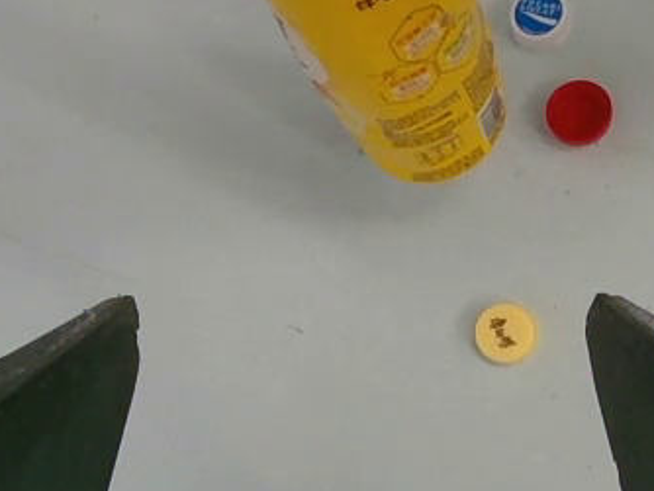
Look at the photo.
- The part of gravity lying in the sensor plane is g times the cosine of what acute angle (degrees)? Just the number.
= 66
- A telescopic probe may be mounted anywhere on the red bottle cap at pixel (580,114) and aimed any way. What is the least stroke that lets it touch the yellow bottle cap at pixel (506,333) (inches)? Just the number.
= 3.3
